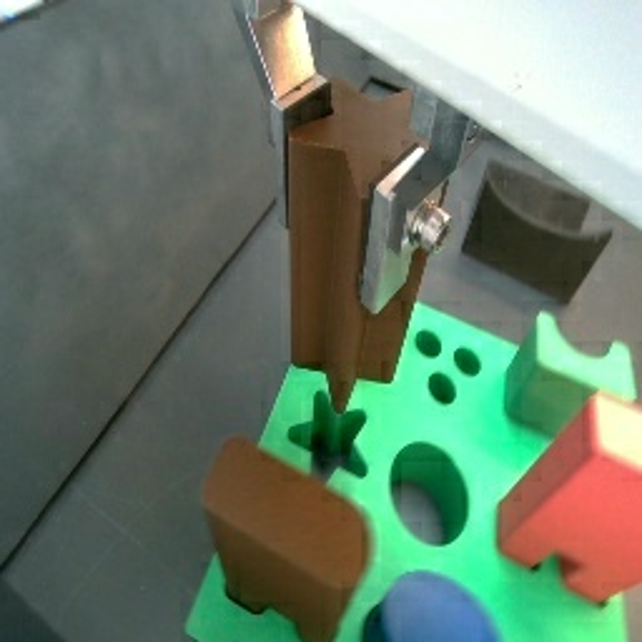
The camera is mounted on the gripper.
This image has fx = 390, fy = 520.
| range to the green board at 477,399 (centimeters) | 28.9 |
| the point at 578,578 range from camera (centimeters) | 22.0 |
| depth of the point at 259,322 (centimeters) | 37.5 |
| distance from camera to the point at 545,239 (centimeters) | 39.1 |
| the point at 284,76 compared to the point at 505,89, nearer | point at 505,89 |
